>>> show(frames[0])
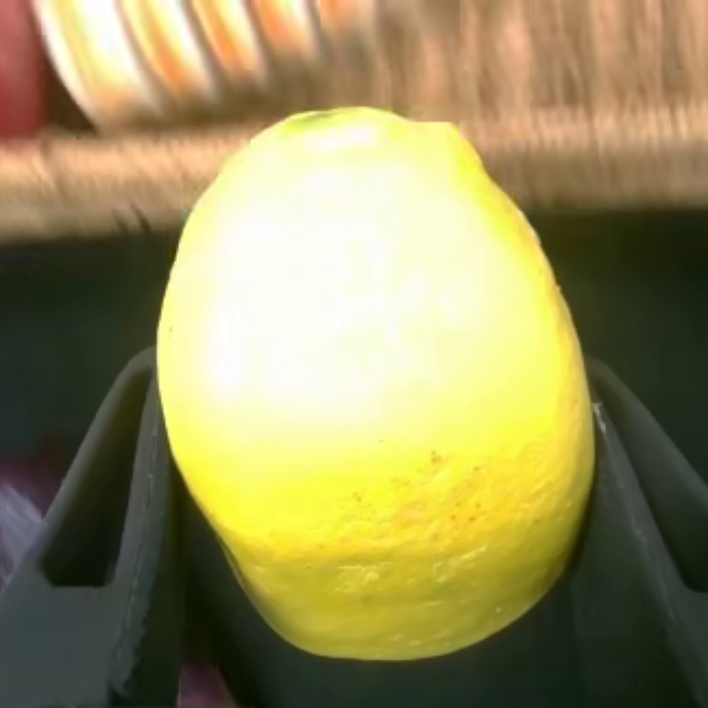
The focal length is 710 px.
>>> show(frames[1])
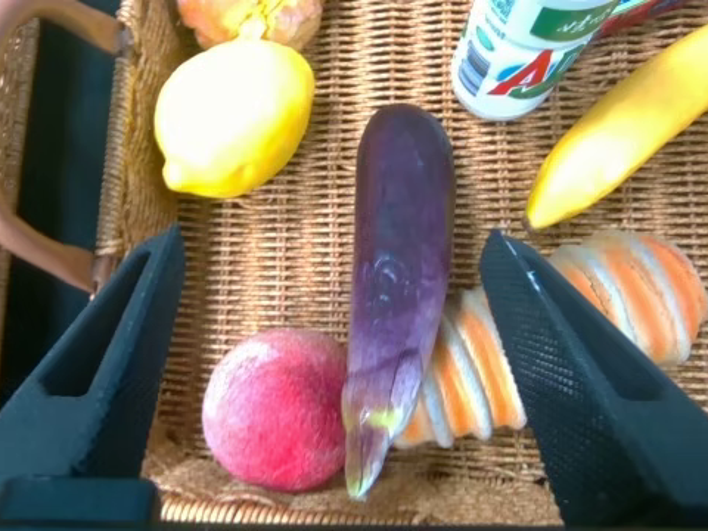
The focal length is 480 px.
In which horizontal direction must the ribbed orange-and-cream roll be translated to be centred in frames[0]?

Right

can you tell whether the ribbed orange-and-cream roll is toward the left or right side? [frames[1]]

Right

